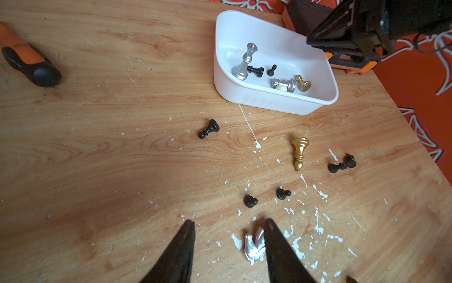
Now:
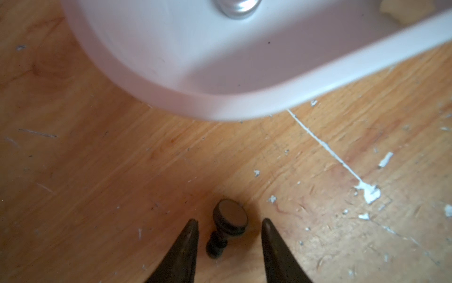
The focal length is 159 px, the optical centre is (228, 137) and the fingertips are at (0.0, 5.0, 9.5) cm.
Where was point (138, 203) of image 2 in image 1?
[175, 109]
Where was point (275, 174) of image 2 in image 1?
[231, 126]
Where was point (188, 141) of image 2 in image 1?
[205, 100]
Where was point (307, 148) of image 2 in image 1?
[244, 123]
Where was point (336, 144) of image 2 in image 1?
[252, 127]
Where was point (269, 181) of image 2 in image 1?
[228, 126]
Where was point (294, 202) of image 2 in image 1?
[234, 137]
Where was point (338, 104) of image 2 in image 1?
[257, 117]
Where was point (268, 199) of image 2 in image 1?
[226, 132]
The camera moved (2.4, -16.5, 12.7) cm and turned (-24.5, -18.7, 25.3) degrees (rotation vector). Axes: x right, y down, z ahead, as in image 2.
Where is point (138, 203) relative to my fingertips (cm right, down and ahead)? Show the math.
Same point in image 1: (175, 109)
Lens distortion: small
Without the rotation = (175, 109) rotated by (24.5, 18.7, -25.3) degrees = (201, 53)
Parallax in y = 53 - 203 = -150 px
Pixels from centre = 53 - 137 = -84 px
Depth = (focal length × move down - pixels from centre × move ahead) / parallax = (159 × (-16.5) - (-84) × 12.7) / (-150) = (-2623.5 - (-1066.8)) / (-150) = -1556.7 / (-150) = 10.4 cm
Right of the camera ≈ -6.0 cm
Down from the camera ≈ 4.1 cm
Offset = (right, down, depth) - fingertips = (-6.0, 4.1, 10.4) - (0.0, 5.0, 9.5) = (-6.0, -0.9, 0.9) cm
Is that point where the fingertips would close? no
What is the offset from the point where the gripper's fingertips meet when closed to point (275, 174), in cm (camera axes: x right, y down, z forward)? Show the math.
Same point in image 1: (231, 126)
Lens distortion: small
Without the rotation = (231, 126) rotated by (24.5, 18.7, -25.3) degrees = (265, 36)
Parallax in y = 36 - 174 = -138 px
Pixels from centre = 36 - 137 = -101 px
Depth = (focal length × move down - pixels from centre × move ahead) / parallax = (159 × (-16.5) - (-101) × 12.7) / (-138) = (-2623.5 - (-1282.7)) / (-138) = -1340.8 / (-138) = 9.7 cm
Right of the camera = (x - centre x) × depth / focal length = (275 - 228) × 9.7 / 159 = 2.9 cm
Down from the camera = (y - centre y) × depth / focal length = (174 - 137) × 9.7 / 159 = 2.3 cm
Offset = (right, down, depth) - fingertips = (2.9, 2.3, 9.7) - (0.0, 5.0, 9.5) = (2.9, -2.7, 0.2) cm
Is that point where the fingertips would close? no
